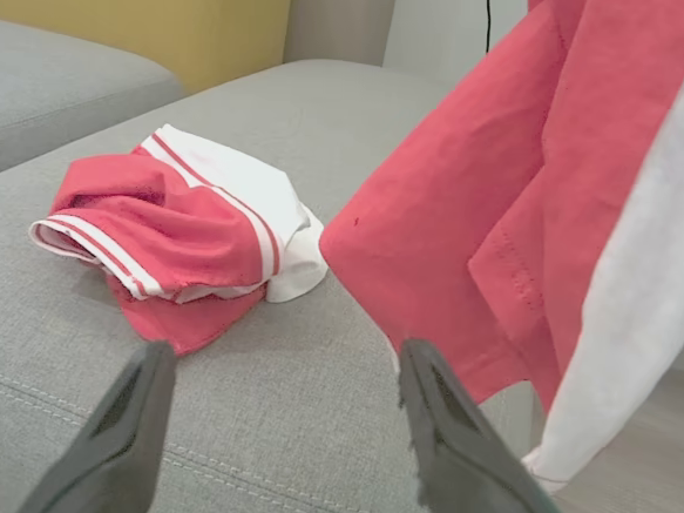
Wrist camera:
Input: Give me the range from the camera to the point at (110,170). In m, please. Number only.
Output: 0.373
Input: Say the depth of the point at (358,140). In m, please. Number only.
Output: 0.779
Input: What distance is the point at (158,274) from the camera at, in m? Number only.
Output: 0.339
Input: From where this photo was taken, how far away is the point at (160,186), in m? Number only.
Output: 0.359
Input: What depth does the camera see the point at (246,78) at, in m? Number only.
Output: 1.027
